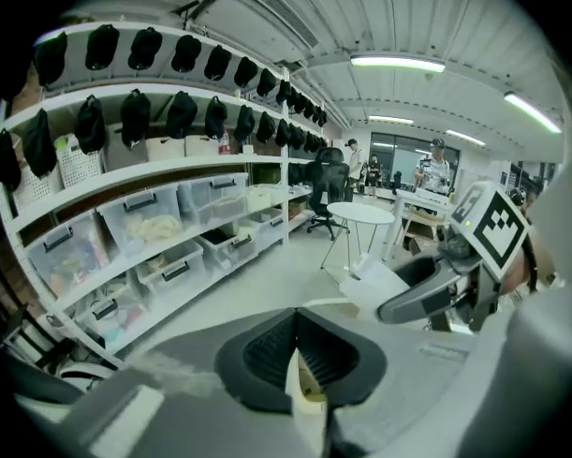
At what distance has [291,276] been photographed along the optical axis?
128.7cm

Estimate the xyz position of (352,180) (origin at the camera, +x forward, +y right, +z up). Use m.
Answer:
(3.020, 1.527, 1.150)

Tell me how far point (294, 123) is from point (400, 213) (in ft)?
4.81

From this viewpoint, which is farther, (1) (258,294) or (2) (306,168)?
(2) (306,168)

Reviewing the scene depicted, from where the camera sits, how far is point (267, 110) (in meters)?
1.01

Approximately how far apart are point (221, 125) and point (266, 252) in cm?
131.1

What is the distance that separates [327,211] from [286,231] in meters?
0.59

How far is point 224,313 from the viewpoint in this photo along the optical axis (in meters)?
0.92

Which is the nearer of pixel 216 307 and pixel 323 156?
pixel 216 307

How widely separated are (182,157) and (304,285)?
128.4 cm

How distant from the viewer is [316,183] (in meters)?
1.74

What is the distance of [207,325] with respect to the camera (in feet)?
2.68

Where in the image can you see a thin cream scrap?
[306,405]

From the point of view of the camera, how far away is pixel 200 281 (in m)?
0.92

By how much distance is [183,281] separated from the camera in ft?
2.60

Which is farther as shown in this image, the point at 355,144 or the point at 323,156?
the point at 355,144

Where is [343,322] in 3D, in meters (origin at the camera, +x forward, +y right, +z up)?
(0.073, 0.035, -0.058)

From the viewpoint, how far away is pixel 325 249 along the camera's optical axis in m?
1.69
